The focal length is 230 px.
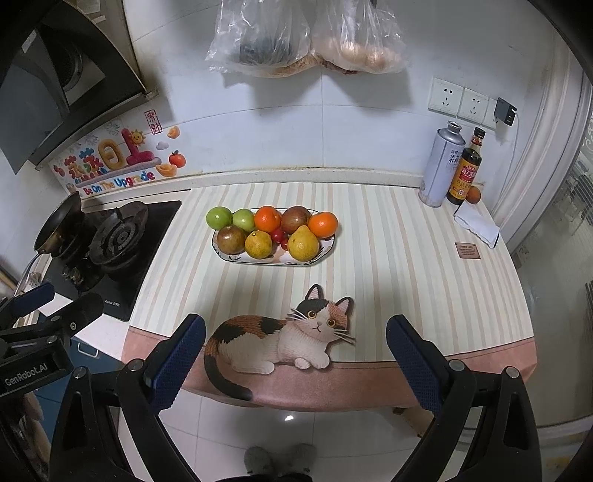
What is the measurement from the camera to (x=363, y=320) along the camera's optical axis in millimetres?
400

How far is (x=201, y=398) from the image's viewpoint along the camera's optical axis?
0.95 metres

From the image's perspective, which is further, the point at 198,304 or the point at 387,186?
the point at 387,186

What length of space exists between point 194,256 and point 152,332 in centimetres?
21.0

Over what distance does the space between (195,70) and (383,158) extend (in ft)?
1.77

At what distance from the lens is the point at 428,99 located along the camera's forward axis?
388 mm

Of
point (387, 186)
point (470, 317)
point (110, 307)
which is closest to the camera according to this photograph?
point (470, 317)

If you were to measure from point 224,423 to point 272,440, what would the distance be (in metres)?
0.26

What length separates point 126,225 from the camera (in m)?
0.58

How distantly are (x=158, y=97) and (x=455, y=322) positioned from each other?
88.7 centimetres

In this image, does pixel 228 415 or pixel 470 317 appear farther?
pixel 228 415

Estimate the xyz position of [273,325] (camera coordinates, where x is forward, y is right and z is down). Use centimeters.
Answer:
(40.9, -4.0, 13.6)

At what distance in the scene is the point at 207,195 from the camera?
2.140 ft

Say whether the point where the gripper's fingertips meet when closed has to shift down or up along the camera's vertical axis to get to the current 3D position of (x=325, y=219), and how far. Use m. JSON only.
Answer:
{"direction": "up", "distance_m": 0.101}

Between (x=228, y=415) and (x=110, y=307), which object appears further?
(x=228, y=415)

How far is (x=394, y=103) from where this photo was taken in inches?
16.56

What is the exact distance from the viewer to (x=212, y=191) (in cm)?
66.0

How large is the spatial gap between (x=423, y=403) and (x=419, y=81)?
585mm

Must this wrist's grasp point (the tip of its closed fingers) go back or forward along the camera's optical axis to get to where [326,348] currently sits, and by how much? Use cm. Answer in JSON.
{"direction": "forward", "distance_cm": 24.6}

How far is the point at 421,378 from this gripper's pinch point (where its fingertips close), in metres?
0.08

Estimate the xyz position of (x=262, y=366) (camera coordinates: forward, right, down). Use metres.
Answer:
(0.363, -0.056, 0.201)

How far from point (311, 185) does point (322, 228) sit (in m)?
0.23

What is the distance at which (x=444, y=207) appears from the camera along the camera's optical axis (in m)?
0.55

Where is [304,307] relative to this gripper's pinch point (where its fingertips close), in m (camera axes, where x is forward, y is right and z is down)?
(0.296, 0.016, 0.069)

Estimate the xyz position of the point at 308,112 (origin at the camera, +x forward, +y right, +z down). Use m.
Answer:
(0.477, 0.031, -0.335)

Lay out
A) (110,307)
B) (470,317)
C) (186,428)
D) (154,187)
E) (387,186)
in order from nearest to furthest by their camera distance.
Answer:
1. (470,317)
2. (110,307)
3. (387,186)
4. (154,187)
5. (186,428)

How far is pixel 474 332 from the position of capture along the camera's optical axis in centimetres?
34.6
